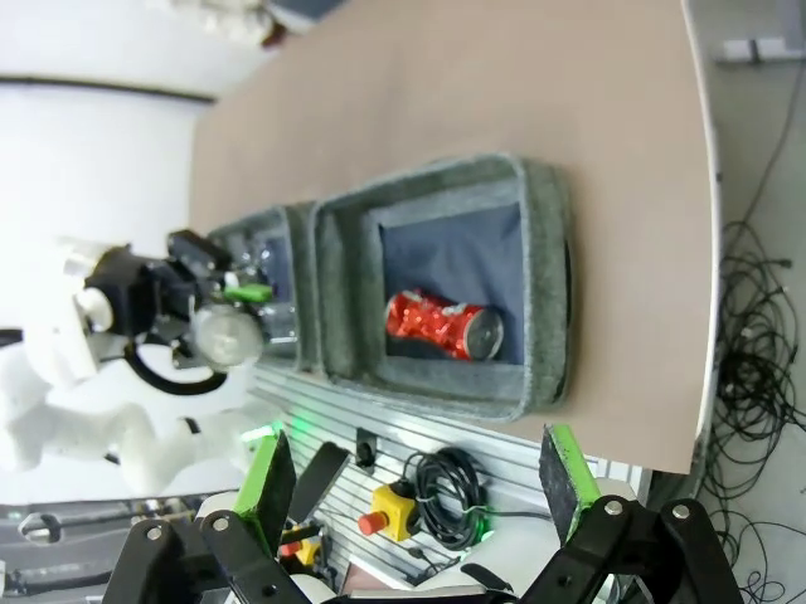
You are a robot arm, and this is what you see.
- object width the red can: 46 millimetres.
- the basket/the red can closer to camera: The basket.
